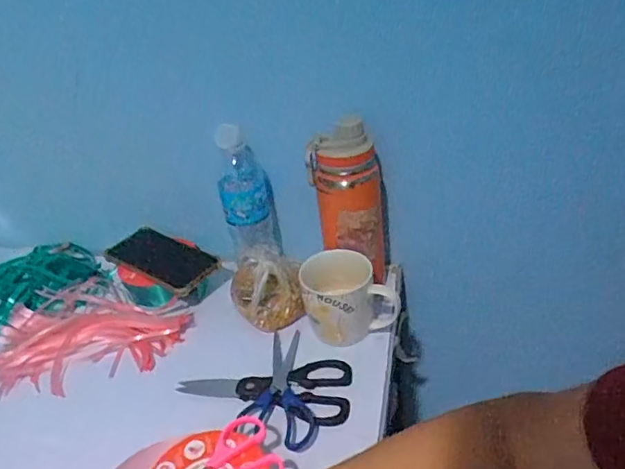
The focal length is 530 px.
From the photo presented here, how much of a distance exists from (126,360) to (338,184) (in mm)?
337

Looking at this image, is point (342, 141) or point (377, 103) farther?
point (342, 141)

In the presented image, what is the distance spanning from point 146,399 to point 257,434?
0.583ft

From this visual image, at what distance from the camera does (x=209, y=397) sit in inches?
23.42

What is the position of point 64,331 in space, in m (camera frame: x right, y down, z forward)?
(-0.325, 0.128, 0.690)

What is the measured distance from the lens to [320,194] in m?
0.638

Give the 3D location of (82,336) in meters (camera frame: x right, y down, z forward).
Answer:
(-0.296, 0.132, 0.679)

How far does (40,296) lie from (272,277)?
350 millimetres

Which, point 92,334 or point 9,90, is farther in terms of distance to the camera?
point 9,90

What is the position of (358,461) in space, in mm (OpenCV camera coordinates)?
(33, 162, 377)

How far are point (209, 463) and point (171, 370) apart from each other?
182mm

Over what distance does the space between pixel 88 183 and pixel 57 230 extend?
0.127m

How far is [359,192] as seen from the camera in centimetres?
62.6

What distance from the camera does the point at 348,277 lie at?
0.679 m

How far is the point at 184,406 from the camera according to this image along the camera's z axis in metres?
0.592

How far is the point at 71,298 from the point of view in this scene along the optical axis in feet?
2.426

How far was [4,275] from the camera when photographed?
2.589 ft

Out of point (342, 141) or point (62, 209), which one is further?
point (62, 209)

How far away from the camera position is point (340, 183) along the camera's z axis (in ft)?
2.013

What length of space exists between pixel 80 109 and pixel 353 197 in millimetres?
413

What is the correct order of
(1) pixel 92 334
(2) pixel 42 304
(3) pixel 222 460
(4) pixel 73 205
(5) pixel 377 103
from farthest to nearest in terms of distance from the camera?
(4) pixel 73 205 → (2) pixel 42 304 → (1) pixel 92 334 → (5) pixel 377 103 → (3) pixel 222 460

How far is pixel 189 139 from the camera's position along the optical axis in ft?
2.362

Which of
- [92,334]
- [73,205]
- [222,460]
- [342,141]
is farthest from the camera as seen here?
[73,205]
